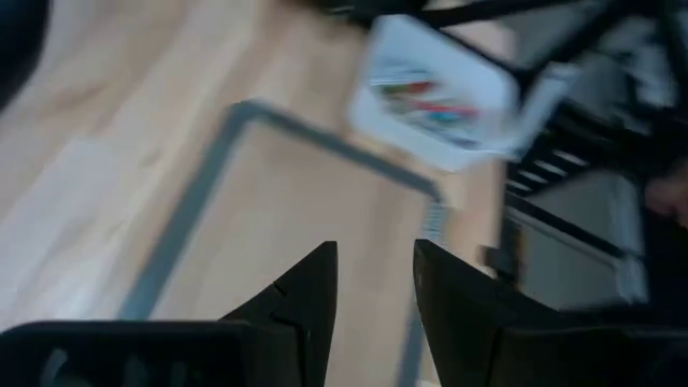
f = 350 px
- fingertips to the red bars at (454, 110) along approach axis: 410 mm
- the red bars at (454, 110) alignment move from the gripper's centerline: right 141 mm, up 3 mm
